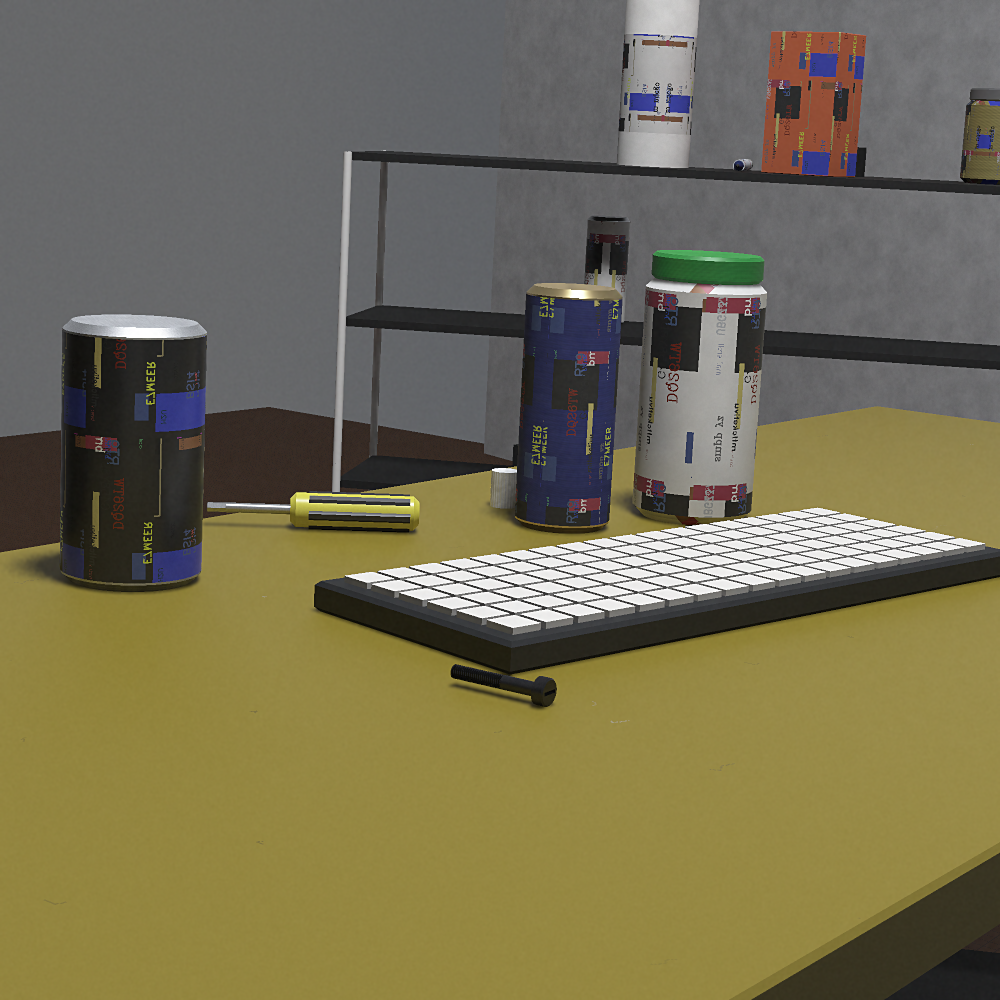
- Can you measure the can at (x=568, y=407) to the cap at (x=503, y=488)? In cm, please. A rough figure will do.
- 10 centimeters
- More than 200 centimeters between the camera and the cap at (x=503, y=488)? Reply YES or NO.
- NO
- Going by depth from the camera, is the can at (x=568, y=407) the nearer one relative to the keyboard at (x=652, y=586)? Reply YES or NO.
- NO
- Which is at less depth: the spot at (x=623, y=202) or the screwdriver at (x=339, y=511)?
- the screwdriver at (x=339, y=511)
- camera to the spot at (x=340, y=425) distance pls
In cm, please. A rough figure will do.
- 251 centimeters
